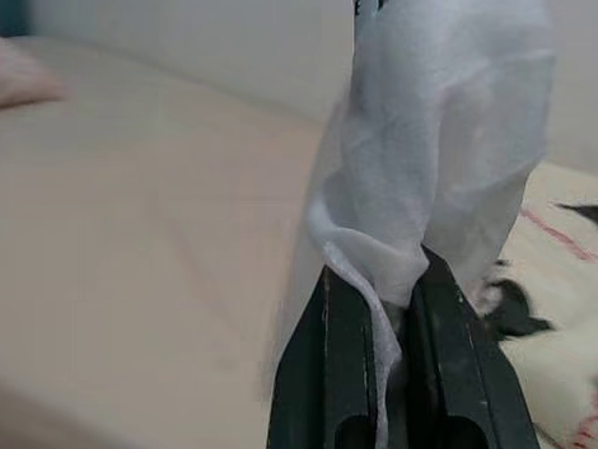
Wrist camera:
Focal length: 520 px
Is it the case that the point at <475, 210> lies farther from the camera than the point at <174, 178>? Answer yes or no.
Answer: no
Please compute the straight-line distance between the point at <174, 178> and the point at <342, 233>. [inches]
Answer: 31.9 inches
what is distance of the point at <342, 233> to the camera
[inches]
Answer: 3.3 inches
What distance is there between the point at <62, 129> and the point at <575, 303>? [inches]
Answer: 34.5 inches
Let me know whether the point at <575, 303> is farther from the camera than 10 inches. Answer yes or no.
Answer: yes
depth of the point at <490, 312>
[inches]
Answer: 25.4 inches
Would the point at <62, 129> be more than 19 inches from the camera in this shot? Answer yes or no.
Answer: yes
